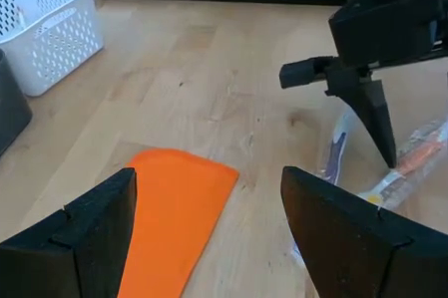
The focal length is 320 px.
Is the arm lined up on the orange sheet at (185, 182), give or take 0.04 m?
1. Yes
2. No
2
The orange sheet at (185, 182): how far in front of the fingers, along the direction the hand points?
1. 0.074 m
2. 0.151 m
2
